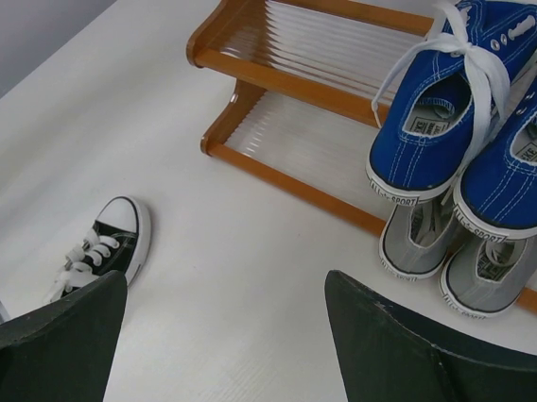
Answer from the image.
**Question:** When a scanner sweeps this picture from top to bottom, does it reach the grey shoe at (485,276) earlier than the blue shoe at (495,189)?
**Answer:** no

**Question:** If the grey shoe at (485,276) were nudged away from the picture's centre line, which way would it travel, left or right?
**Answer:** right

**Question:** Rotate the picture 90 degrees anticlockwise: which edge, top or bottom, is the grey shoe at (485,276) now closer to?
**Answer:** top

